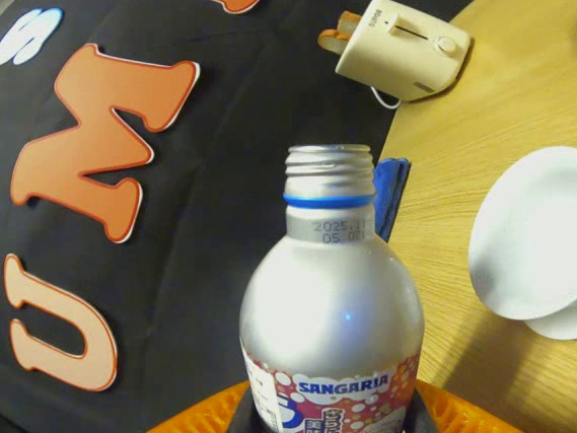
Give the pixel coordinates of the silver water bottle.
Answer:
(331, 307)

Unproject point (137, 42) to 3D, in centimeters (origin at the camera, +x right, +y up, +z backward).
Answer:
(-31.3, 40.7, -51.5)

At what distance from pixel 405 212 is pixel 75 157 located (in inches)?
22.28

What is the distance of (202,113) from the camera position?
1.778ft

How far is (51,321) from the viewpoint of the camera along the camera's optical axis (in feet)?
1.628

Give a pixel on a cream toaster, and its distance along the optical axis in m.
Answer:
[403, 49], 0.344 m

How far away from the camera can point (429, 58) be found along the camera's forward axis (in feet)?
1.125

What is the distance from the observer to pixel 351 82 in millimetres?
565

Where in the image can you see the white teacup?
(544, 232)

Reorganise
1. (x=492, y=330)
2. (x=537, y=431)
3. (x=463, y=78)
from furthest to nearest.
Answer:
1. (x=463, y=78)
2. (x=492, y=330)
3. (x=537, y=431)

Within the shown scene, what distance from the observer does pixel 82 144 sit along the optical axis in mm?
502

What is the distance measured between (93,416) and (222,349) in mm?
391

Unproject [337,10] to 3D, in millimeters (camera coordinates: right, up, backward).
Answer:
(72, 426, -469)

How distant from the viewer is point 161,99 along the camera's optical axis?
524 millimetres

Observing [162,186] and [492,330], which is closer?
[492,330]

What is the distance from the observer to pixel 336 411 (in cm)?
7.7

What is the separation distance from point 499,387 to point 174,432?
6.29 inches

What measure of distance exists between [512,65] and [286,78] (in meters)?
0.413

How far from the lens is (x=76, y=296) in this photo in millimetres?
500

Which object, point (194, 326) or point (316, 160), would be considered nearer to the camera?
point (316, 160)
